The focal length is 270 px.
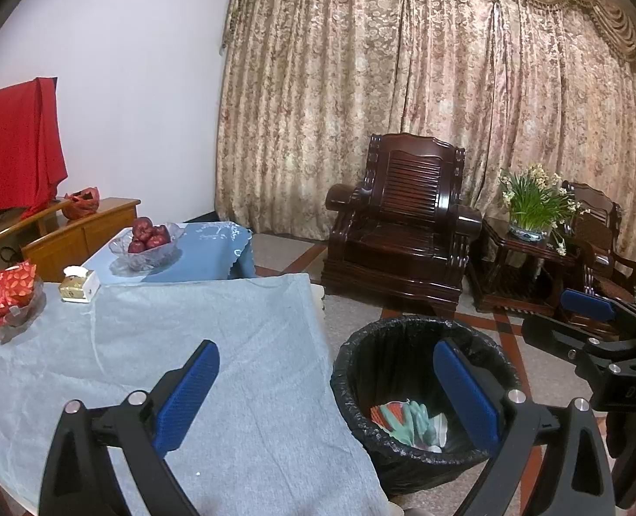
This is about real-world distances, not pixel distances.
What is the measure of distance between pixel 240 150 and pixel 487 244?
89.89 inches

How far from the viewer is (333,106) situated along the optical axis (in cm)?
194.0

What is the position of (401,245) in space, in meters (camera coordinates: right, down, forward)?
(0.448, -0.067, 1.393)

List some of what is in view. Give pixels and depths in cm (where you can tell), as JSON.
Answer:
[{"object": "trash bin", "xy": [421, 455], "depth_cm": 24.5}, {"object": "tissue box", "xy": [79, 288]}, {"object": "glass dish", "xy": [28, 311]}, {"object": "dark wooden armchair", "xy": [405, 228], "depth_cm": 169.1}]

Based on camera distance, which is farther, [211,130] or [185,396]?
[211,130]

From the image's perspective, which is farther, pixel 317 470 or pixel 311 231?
pixel 311 231

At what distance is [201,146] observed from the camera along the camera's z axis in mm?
2206

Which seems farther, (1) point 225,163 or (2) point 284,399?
(1) point 225,163

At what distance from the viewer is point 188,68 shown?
1.704 metres

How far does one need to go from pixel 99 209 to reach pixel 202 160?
1.299m

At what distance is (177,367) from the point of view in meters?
0.392

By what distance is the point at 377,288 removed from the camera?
1.419m

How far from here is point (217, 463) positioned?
24.8 centimetres

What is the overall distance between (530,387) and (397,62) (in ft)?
7.388

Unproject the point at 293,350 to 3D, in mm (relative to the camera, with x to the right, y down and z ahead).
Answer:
(-45, 164, 452)

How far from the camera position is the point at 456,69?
1.442m

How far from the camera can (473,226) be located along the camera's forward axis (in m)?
1.126

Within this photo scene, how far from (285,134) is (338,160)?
53.3cm
